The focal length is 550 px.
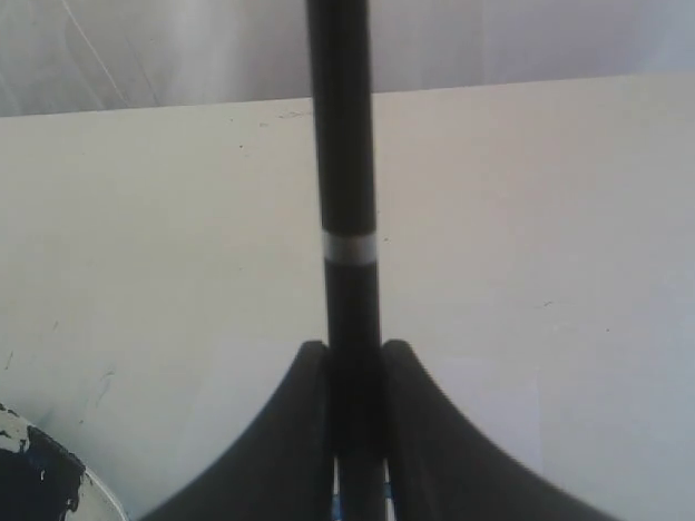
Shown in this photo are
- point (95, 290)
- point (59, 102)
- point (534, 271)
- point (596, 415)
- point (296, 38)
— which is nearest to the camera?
point (596, 415)

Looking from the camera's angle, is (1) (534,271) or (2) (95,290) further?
(2) (95,290)

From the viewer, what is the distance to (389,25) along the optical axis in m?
0.578

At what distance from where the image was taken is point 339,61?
0.085 m

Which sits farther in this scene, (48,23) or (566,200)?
(48,23)

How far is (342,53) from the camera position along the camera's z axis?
0.277 feet

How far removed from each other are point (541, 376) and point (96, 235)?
37.7 cm

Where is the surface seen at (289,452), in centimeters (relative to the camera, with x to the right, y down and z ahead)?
(-0.8, 2.7, 7.8)

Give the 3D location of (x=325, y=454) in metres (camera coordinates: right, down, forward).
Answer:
(-0.004, 0.034, 0.099)

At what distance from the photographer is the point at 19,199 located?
1.742 ft

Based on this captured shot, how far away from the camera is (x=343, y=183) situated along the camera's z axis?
9.1 centimetres

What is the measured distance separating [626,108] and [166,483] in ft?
1.497

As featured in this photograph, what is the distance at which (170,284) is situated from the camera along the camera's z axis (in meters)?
0.430

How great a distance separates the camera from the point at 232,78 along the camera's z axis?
65.7 cm

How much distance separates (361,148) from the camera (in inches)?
3.53

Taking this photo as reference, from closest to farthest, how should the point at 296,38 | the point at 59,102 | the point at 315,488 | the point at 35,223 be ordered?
the point at 315,488, the point at 35,223, the point at 296,38, the point at 59,102

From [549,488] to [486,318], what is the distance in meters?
0.305

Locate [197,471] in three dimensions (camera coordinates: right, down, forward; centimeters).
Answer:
(-8.8, 12.4, 33.2)

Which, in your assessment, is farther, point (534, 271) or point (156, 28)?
point (156, 28)

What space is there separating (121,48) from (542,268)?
1.812 ft

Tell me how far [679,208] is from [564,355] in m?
0.153

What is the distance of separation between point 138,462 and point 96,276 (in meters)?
0.171

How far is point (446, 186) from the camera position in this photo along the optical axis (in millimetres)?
449
